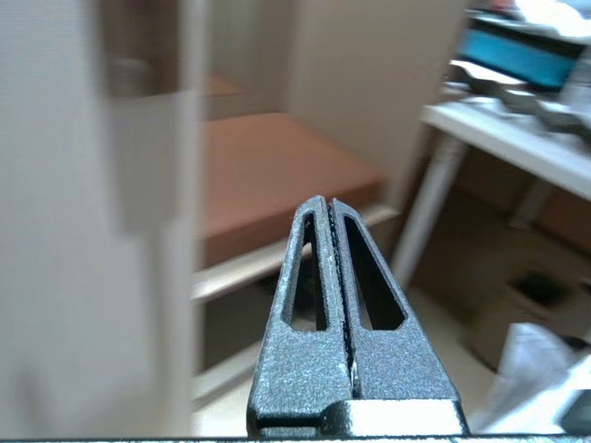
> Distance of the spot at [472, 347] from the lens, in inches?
48.8 inches.
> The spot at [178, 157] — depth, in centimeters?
42.6 centimeters.
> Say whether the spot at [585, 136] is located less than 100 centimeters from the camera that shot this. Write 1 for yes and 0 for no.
1
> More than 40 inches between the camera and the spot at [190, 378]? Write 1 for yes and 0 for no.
0
